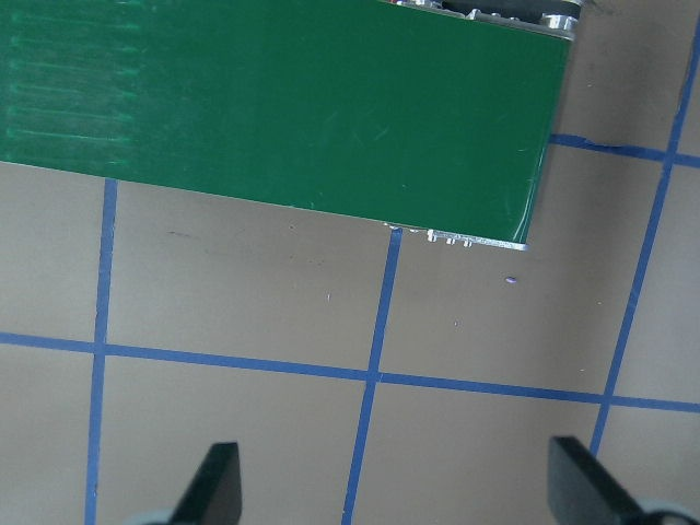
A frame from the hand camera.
camera depth of the spot at x=198, y=329 = 449 mm
the spot at x=406, y=302 depth from viewpoint = 462 mm
the spot at x=394, y=336 distance to camera = 468 mm
the spot at x=105, y=370 → the spot at x=394, y=336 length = 260 mm
the spot at x=133, y=90 distance from viewpoint = 342 mm
camera depth of the spot at x=105, y=370 = 449 mm
deeper of the spot at x=49, y=27 and the spot at x=562, y=502 = The spot at x=49, y=27
true distance the spot at x=562, y=502 to the spot at x=198, y=329 = 369 mm
